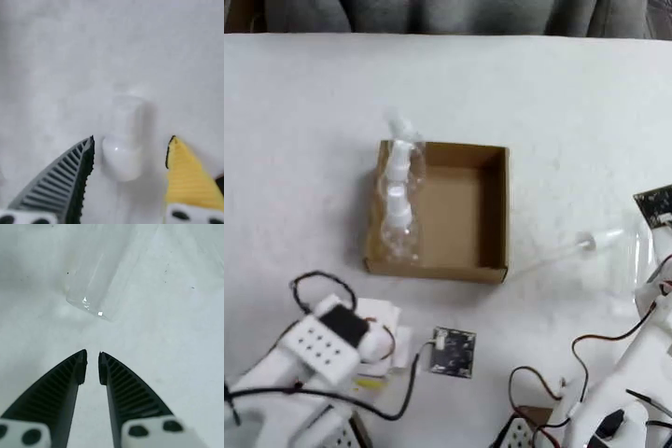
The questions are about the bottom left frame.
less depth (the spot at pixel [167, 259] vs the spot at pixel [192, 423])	spot at pixel [167, 259]
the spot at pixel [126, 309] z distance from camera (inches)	7.8
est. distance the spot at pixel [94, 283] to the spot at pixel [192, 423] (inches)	7.8
